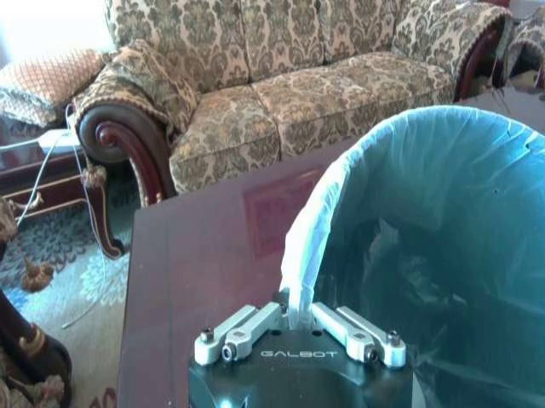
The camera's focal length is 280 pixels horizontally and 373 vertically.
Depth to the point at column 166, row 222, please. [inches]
Maybe 33.1 inches.
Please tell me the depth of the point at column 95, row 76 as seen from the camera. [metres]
Somewhere near 1.479 metres.
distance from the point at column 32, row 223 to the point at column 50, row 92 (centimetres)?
approx 80.3 centimetres
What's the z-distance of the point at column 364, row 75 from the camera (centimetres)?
Somewhere near 163.3 centimetres.
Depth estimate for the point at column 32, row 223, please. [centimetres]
I'd say 174.1 centimetres.
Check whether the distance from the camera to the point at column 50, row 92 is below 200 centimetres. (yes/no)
yes
